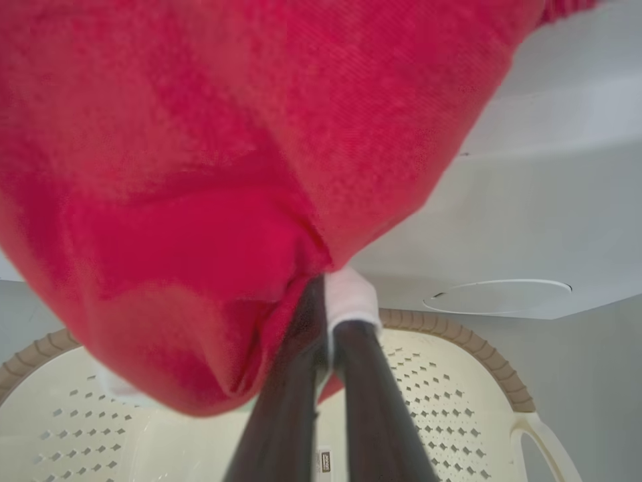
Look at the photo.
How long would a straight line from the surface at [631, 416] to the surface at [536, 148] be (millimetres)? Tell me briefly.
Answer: Straight line: 435 millimetres.
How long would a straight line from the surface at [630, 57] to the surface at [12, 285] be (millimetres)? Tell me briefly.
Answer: Straight line: 438 millimetres.
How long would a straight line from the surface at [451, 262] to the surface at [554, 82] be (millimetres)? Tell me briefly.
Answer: Straight line: 113 millimetres.
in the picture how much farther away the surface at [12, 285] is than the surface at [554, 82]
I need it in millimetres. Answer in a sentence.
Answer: I'd say 216 millimetres.
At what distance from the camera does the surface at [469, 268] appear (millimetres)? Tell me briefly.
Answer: Estimated at 191 millimetres.
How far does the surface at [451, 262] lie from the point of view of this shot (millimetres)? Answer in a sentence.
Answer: It's about 184 millimetres away.
